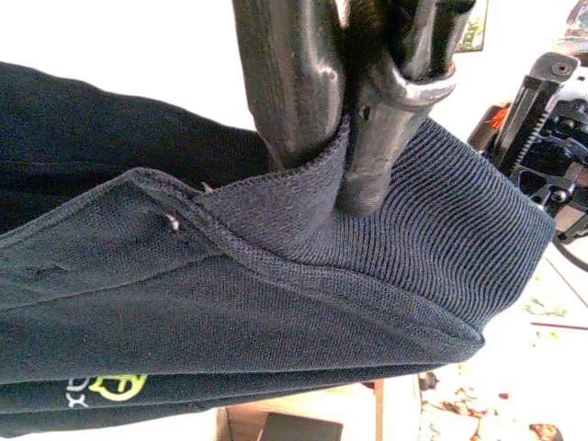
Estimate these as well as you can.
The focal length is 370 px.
**Question:** How much extra depth does point (249, 332) have over point (102, 206)? Use a full sentence.
**Answer:** The offset in depth of point (249, 332) relative to point (102, 206) is 1.2 in.

**Question:** Measure the straight-line distance from point (409, 366) to point (523, 266). Use a full sentence.
**Answer:** The distance separating point (409, 366) and point (523, 266) is roughly 2.0 in.

**Question:** From where this photo was taken, how far away is point (523, 266)? Use a full sentence.
**Answer:** Along the camera's viewing axis, point (523, 266) is 4.6 in out.

